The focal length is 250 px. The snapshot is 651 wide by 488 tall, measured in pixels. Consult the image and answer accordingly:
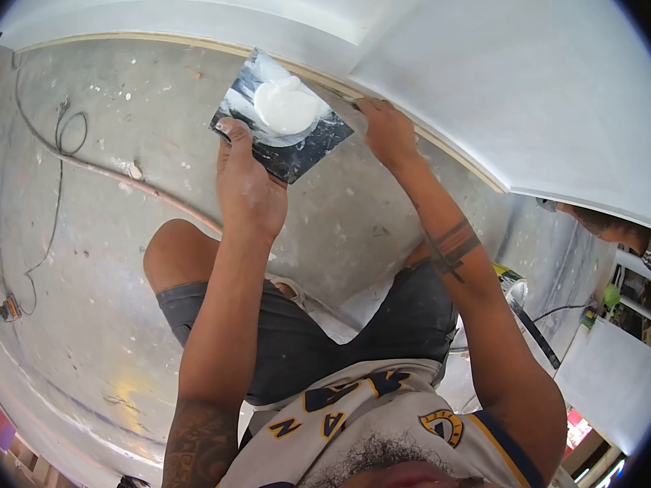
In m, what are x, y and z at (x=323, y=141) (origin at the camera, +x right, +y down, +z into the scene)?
(-0.002, -0.119, 0.272)

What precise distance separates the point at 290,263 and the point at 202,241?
318mm

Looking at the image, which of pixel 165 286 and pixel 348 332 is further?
pixel 348 332

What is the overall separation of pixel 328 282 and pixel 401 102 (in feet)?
1.540

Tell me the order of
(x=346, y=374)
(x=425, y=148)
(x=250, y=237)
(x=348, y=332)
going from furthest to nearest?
(x=348, y=332), (x=425, y=148), (x=346, y=374), (x=250, y=237)

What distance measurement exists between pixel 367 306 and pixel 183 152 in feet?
2.083

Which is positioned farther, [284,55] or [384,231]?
[384,231]

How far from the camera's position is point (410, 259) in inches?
24.64

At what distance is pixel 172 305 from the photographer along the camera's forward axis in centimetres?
28.8

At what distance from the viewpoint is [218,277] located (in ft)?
0.797

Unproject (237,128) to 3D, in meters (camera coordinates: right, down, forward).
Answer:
(-0.087, -0.115, 0.219)

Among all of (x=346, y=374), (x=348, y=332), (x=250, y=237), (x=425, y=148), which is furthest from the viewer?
(x=348, y=332)

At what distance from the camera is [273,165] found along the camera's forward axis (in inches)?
10.56

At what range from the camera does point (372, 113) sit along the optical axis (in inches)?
14.39

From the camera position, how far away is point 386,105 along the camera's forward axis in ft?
1.220

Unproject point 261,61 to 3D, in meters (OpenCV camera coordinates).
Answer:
(-0.066, -0.193, 0.205)

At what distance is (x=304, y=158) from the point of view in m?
0.276

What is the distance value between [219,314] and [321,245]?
0.394 meters

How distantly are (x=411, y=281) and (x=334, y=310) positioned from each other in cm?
23.2

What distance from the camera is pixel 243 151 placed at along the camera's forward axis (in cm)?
21.9

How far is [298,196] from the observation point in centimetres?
56.4

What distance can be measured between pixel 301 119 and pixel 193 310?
275 mm
